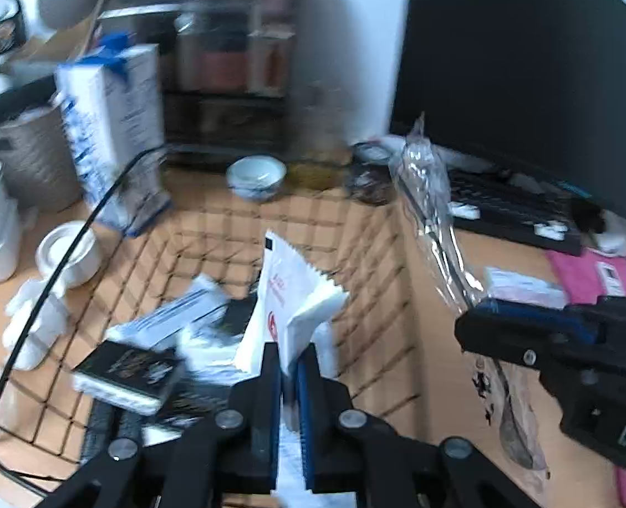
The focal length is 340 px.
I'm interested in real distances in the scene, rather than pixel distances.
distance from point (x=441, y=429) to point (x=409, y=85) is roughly 331 millimetres
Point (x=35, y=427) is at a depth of 184 millimetres.
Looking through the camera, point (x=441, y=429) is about 251 millimetres away.
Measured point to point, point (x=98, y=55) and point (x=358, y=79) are 382 millimetres apart.
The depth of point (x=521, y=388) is 129 millimetres.
